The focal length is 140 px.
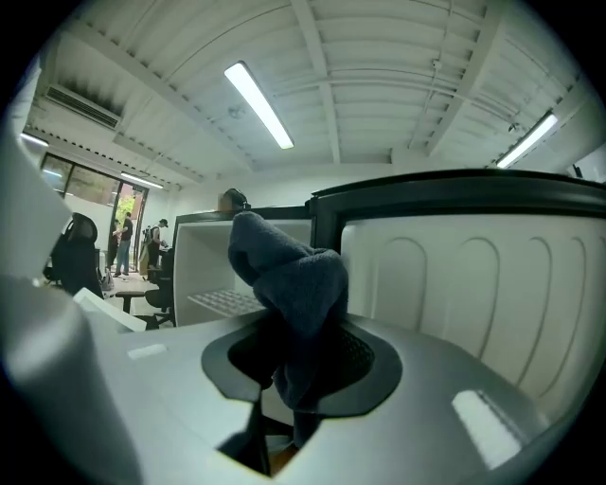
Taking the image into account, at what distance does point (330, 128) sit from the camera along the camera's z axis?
1.577 m

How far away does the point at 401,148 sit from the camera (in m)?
1.864

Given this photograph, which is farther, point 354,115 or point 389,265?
point 354,115

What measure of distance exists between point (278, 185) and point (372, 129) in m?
1.865

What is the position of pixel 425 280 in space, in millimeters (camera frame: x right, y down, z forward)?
(92, 32, 88)

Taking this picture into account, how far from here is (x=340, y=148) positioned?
7.030ft

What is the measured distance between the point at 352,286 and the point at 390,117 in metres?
2.320

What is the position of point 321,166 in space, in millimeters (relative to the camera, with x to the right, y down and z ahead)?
(295, -1344, 2446)

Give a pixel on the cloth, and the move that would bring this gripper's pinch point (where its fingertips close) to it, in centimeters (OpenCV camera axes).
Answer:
(289, 284), offset (-0.2, -2.6, -2.5)

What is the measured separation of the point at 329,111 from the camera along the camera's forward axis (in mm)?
1307

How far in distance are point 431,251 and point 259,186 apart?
308.4 cm

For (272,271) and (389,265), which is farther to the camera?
(389,265)

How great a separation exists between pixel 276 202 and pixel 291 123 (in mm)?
1359

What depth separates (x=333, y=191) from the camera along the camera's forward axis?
0.449 feet

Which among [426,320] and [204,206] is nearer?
[426,320]

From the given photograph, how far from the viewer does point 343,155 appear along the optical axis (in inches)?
92.05

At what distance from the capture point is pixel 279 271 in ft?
0.273

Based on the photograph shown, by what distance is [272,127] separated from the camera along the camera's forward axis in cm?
136.8
